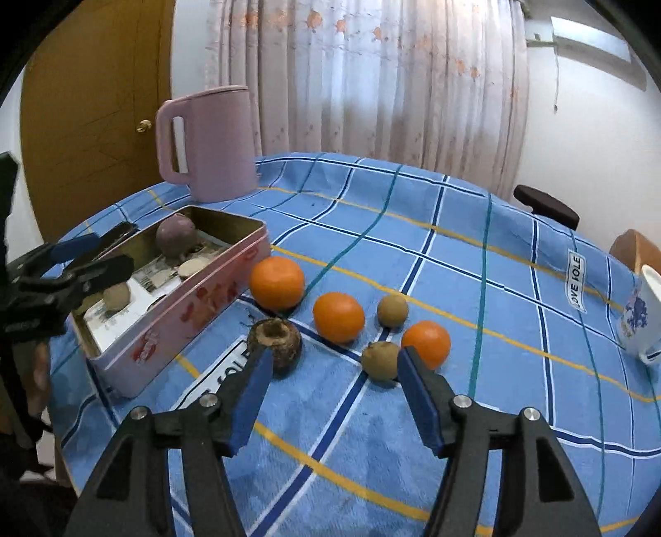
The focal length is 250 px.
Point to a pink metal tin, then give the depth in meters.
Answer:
(194, 306), 0.176 meters

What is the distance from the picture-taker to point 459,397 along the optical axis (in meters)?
0.07

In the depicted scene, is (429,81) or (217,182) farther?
(429,81)

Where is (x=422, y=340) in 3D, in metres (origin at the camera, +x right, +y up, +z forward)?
(0.058, -0.036, 0.156)

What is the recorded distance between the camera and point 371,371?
15.7 cm

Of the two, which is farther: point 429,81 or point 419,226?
point 429,81

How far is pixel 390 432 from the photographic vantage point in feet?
0.43

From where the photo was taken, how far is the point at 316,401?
0.484 ft

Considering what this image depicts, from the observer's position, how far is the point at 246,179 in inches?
16.91

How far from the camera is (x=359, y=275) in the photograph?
24.7 centimetres

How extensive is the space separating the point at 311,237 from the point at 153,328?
206 millimetres

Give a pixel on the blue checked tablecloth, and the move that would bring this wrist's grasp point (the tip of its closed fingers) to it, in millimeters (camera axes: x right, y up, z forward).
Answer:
(455, 256), offset (146, 70, 153)

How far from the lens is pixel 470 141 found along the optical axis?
1.39m

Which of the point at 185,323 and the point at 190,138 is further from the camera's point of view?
the point at 190,138

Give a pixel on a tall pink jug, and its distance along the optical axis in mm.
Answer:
(209, 143), 351 mm

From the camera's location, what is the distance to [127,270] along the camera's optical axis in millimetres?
123

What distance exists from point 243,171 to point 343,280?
12.67 inches

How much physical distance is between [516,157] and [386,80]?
1.51 metres

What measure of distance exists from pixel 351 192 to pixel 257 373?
0.36m

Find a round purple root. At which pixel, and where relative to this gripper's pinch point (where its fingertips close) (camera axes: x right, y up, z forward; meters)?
(176, 234), offset (-0.181, 0.094, 0.118)

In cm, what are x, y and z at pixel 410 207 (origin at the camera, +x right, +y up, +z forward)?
(11.4, 11.5, 35.3)
